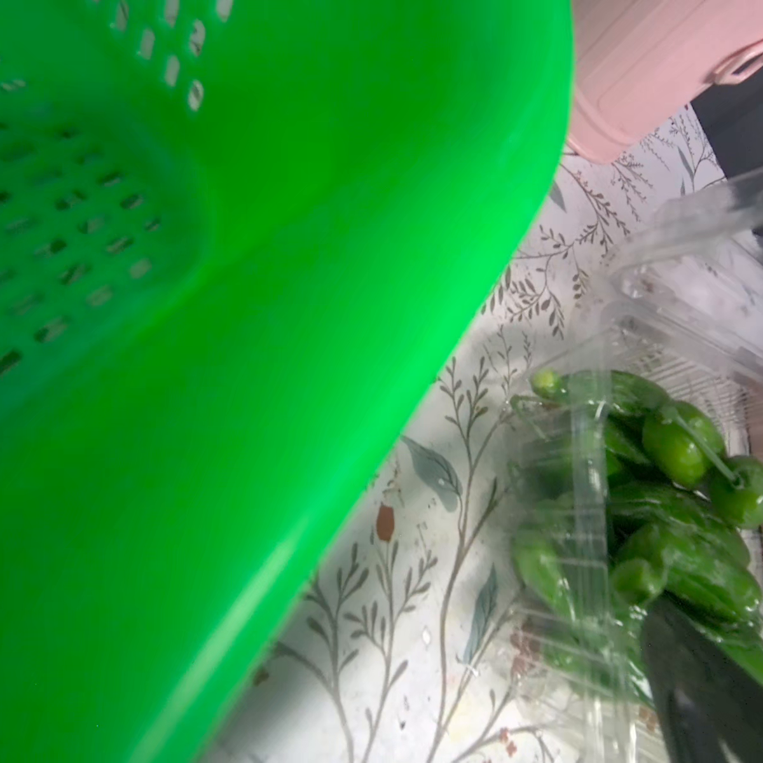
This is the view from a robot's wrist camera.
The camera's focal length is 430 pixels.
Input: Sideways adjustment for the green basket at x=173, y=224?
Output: 6.8 cm left to line up with the green basket.
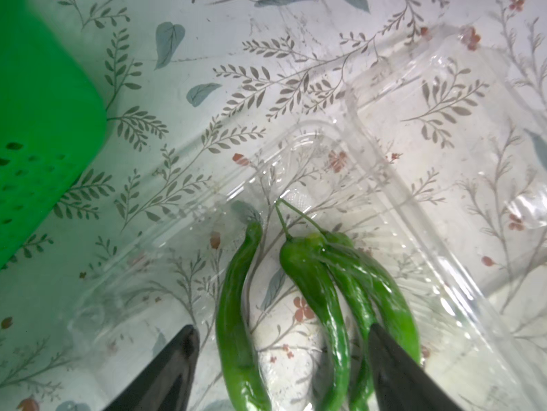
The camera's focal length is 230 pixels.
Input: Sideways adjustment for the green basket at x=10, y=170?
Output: 11.1 cm left to line up with the green basket.
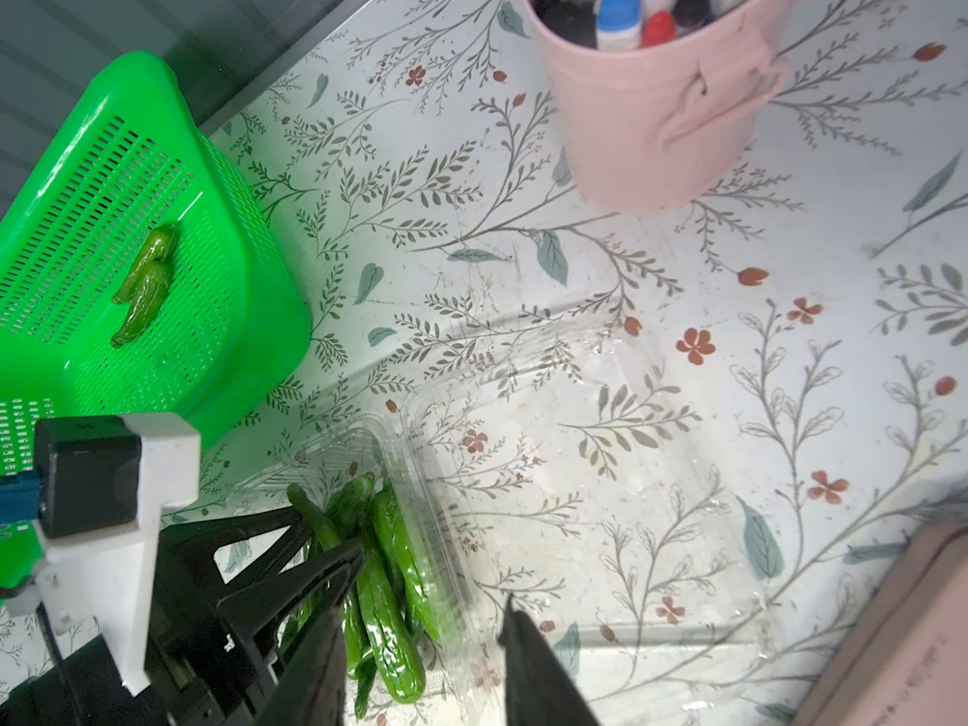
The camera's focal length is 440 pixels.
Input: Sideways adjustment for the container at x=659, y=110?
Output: 8.8 cm right to line up with the container at x=659, y=110.
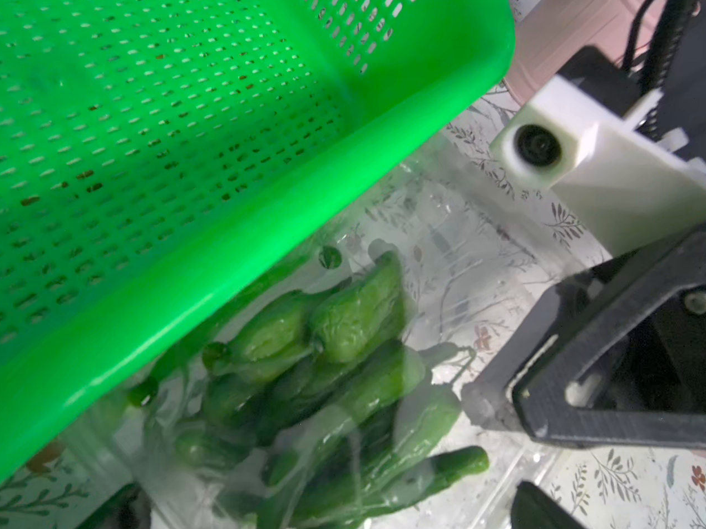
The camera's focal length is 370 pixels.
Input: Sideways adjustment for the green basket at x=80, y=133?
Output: 11.5 cm left to line up with the green basket.
